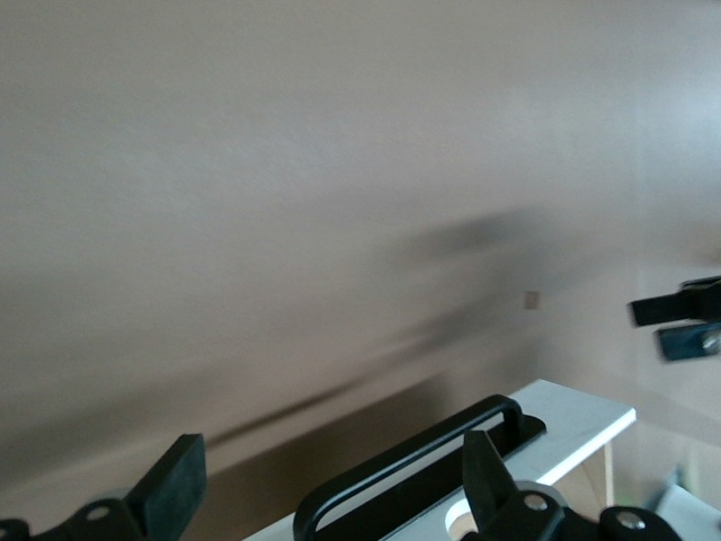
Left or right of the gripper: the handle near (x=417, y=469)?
right
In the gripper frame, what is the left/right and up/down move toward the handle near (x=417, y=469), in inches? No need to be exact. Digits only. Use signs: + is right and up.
2, -3
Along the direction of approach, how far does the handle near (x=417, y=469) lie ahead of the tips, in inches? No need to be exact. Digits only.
5
